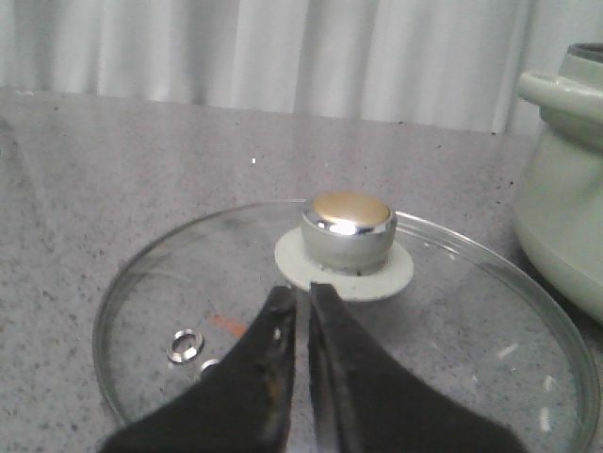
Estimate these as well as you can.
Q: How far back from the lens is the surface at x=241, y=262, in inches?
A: approx. 11.6 in
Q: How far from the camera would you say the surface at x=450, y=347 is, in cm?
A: approx. 23.6 cm
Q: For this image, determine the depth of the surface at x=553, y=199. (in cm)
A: approx. 25.5 cm
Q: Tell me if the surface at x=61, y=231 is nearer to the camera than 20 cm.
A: no
